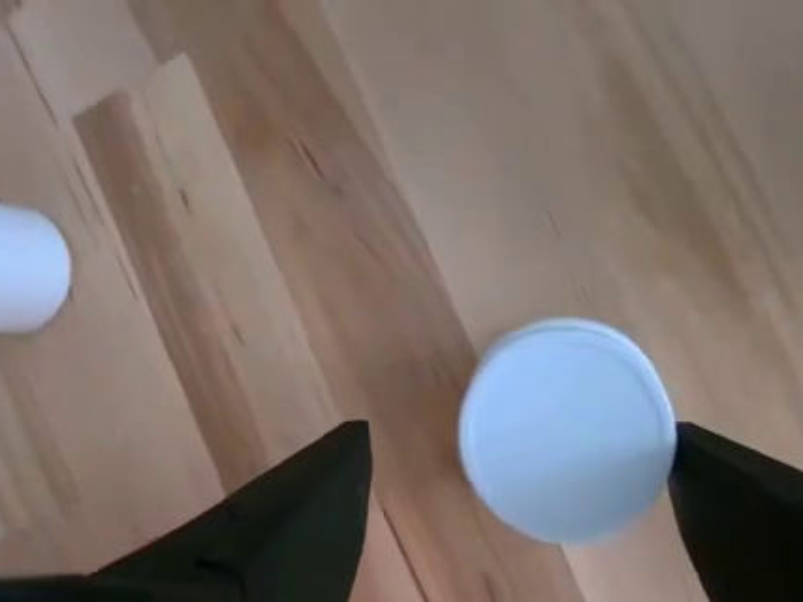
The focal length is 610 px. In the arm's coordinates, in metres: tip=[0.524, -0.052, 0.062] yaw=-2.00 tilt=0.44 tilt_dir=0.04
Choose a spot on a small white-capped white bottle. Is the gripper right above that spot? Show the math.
Small white-capped white bottle: pixel (566, 429)
Where the gripper would land: (527, 444)
Error right in the picture ≈ 0.007 m
Error up in the picture ≈ 0.003 m
Picture right, in the arm's axes = (cos(yaw), sin(yaw)) = (cos(-2.00), sin(-2.00)) = (-0.416, -0.909)
Picture up, in the arm's axes = (-sin(yaw), cos(yaw)) = (0.909, -0.416)
Move = error right * picture right + error up * picture up = 0.007 * (-0.416, -0.909) + 0.003 * (0.909, -0.416) = (0.000, -0.008) m
New position = tip + move = (0.524, -0.052) + (0.000, -0.008) = (0.524, -0.060) m
Distance to move = sqrt(0.000^2 + (-0.008)^2) = 0.008 m
Lined up (within 0.02 m)? 0.008 < 0.02, so yes
